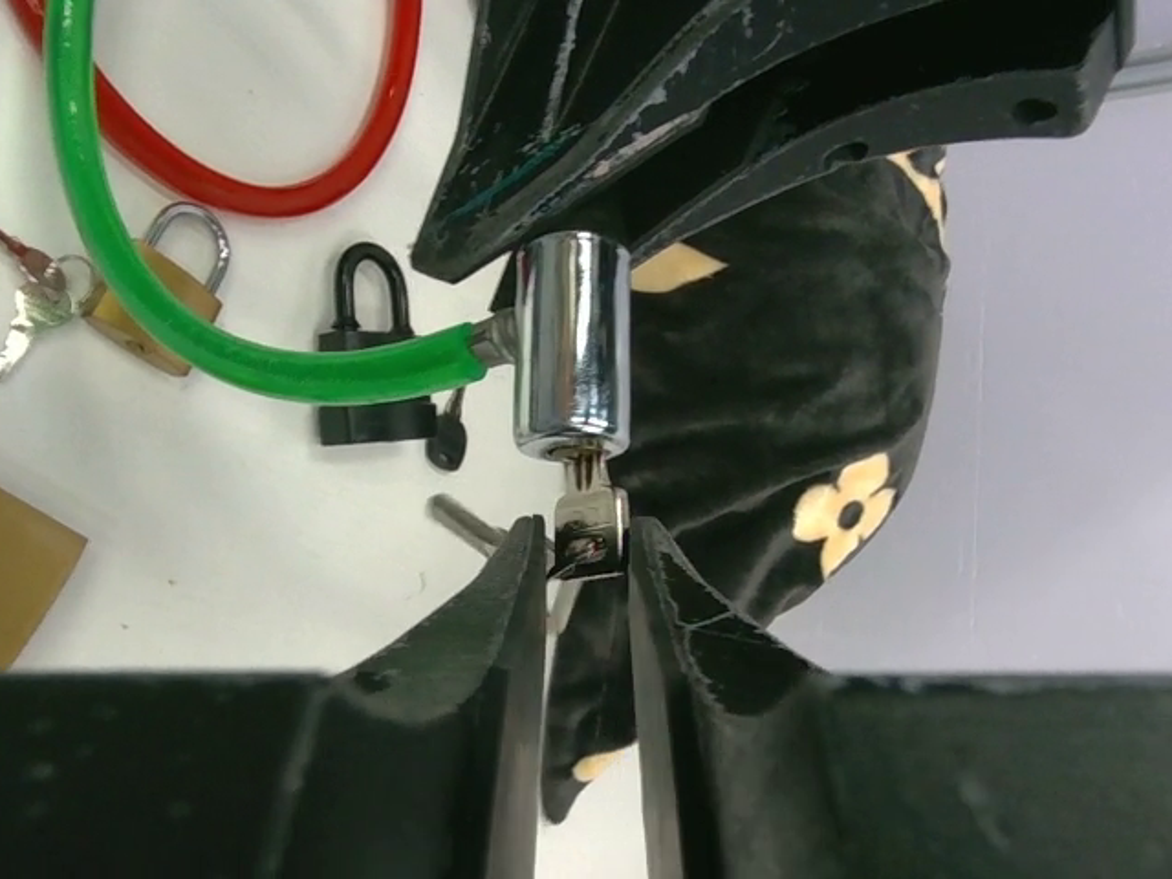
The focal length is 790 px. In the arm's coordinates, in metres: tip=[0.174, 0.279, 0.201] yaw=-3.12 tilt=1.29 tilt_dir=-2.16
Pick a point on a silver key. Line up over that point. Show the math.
Silver key: at (586, 520)
Going straight down, the gripper lands at: (23, 501)
Gap right in the image ≈ -0.008 m (measured in the arm's xy plane; from this camera angle, the point appears right of the landing spot)
Gap up in the image ≈ 0.002 m
Image right, in the arm's axes = (cos(yaw), sin(yaw)) = (cos(-3.12), sin(-3.12)) = (-1.000, -0.022)
Image up, in the arm's axes = (-sin(yaw), cos(yaw)) = (0.022, -1.000)
Move = gap right × image right + gap up × image up = -0.008 × (-1.000, -0.022) + 0.002 × (0.022, -1.000) = (0.008, -0.002) m
New position = tip + move = (0.174, 0.279) + (0.008, -0.002) = (0.182, 0.277) m
Distance to move = √(0.008² + (-0.002)²) = 0.008 m
Lined up already (within 0.02 m)? 0.008 < 0.02, so yes
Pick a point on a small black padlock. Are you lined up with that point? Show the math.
Small black padlock: at (376, 425)
Going straight down, the gripper lands at: (23, 501)
Gap right in the image ≈ 0.122 m
Gap up in the image ≈ 0.026 m
Image right, in the arm's axes = (cos(yaw), sin(yaw)) = (cos(-3.12), sin(-3.12)) = (-1.000, -0.022)
Image up, in the arm's axes = (-sin(yaw), cos(yaw)) = (0.022, -1.000)
Move = gap right × image right + gap up × image up = 0.122 × (-1.000, -0.022) + 0.026 × (0.022, -1.000) = (-0.121, -0.029) m
New position = tip + move = (0.174, 0.279) + (-0.121, -0.029) = (0.053, 0.250) m
Distance to move = √((-0.121)² + (-0.029)²) = 0.124 m
Lined up (within 0.02 m)? 0.124 ≥ 0.02, so no
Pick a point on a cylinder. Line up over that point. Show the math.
Cylinder: at (572, 350)
Going straight down, the gripper lands at: (23, 501)
Gap right in the image ≈ -0.010 m (measured in the arm's xy plane; from this camera angle, the point appears right of the landing spot)
Gap up in the image ≈ 0.032 m
Image right, in the arm's axes = (cos(yaw), sin(yaw)) = (cos(-3.12), sin(-3.12)) = (-1.000, -0.022)
Image up, in the arm's axes = (-sin(yaw), cos(yaw)) = (0.022, -1.000)
Move = gap right × image right + gap up × image up = -0.010 × (-1.000, -0.022) + 0.032 × (0.022, -1.000) = (0.011, -0.032) m
New position = tip + move = (0.174, 0.279) + (0.011, -0.032) = (0.185, 0.247) m
Distance to move = √(0.011² + (-0.032)²) = 0.034 m
Lined up already (within 0.02 m)? 0.034 ≥ 0.02, so no
